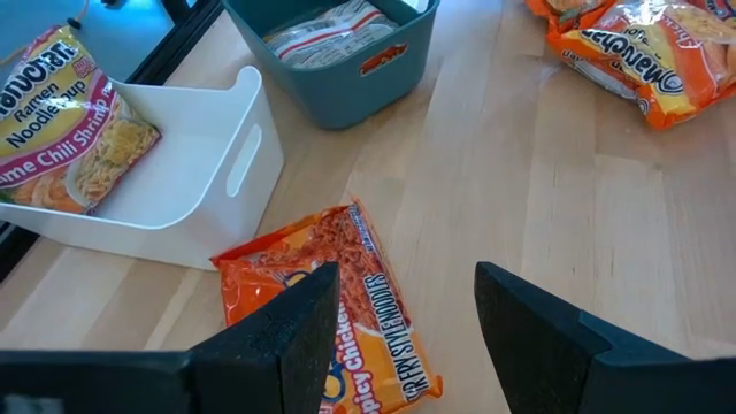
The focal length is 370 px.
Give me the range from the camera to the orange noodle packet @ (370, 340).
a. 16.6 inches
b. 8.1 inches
b
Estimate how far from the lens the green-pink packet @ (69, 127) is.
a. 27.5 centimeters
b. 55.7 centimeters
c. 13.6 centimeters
a
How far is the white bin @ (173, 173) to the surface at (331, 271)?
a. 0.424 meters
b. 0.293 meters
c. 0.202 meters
b
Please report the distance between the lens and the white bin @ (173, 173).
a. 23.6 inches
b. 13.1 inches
b
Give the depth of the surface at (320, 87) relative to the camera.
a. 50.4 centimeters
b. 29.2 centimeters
b
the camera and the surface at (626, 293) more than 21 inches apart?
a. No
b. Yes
a
